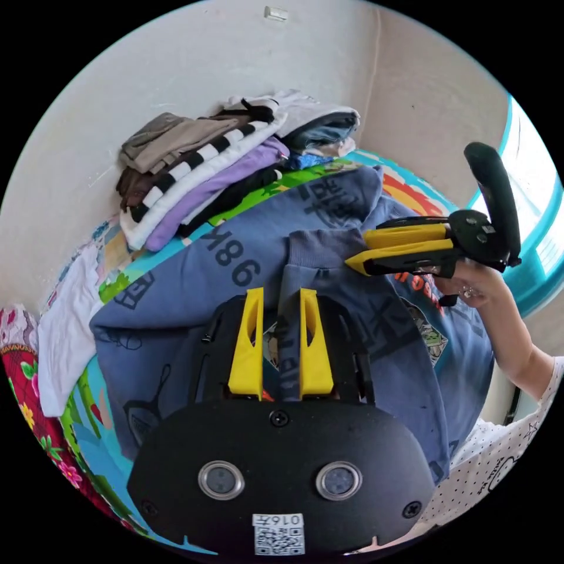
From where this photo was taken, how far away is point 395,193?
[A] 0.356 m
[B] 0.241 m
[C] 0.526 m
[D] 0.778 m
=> A
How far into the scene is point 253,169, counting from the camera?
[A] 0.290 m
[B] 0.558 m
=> A
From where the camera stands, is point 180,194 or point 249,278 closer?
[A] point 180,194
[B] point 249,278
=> B
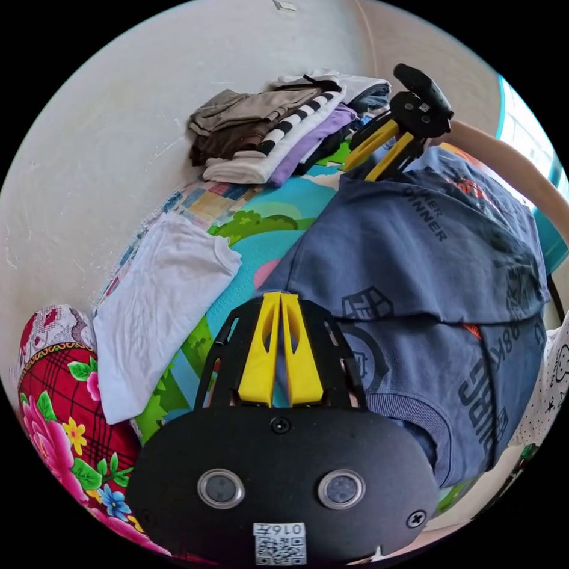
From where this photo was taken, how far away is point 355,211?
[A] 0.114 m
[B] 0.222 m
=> B
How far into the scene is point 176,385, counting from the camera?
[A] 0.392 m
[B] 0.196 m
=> B
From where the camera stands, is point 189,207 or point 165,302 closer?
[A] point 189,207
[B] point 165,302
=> B
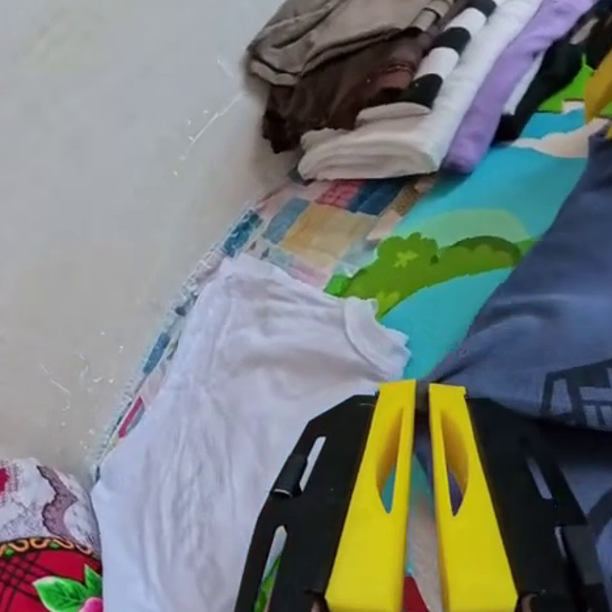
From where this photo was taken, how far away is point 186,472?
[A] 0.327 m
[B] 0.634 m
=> A
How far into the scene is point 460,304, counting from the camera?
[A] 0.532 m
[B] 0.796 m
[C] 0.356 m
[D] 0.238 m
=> D
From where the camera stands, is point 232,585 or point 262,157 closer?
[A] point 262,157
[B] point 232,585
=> B
